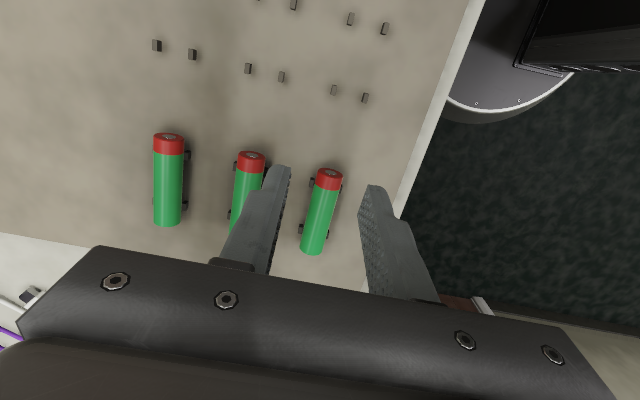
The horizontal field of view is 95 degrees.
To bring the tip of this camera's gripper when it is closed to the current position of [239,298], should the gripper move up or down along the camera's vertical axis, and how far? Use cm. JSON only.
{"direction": "down", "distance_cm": 2.4}

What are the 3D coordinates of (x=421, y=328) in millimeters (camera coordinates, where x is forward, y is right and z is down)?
(62, 22, 27)

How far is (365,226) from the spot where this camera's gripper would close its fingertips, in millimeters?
29

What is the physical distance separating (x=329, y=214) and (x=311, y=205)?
0.014 meters

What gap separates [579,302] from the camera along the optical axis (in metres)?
1.411

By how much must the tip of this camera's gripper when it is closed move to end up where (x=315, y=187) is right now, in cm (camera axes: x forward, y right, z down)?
(5.2, -0.6, -0.5)

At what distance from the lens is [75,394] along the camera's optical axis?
39 mm

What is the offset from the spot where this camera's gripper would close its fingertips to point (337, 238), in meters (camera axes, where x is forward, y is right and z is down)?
(0.085, 0.011, 0.035)

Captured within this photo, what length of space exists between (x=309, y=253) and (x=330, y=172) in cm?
6.4

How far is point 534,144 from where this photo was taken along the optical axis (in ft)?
3.569

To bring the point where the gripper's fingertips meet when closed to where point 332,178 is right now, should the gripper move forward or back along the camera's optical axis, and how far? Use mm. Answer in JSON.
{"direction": "forward", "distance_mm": 44}

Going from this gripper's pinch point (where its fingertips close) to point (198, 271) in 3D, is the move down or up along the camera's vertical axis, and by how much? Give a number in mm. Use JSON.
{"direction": "down", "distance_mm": 19}

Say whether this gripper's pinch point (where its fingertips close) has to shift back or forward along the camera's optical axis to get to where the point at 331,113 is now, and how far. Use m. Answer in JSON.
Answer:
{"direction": "forward", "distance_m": 0.044}

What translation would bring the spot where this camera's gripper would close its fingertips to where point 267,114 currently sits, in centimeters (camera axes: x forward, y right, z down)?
(4.4, -3.8, -5.3)

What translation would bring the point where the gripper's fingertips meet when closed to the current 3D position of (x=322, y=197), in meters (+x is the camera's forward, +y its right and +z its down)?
(0.050, -0.001, 0.002)

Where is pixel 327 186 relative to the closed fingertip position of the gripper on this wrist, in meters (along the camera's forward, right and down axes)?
(0.046, 0.002, -0.005)

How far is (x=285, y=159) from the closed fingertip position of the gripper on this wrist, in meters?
0.068

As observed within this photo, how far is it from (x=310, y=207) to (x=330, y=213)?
1.5 centimetres

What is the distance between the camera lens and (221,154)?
208 millimetres

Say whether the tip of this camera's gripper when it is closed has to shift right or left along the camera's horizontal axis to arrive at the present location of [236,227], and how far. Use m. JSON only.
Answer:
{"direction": "left", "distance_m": 0.030}
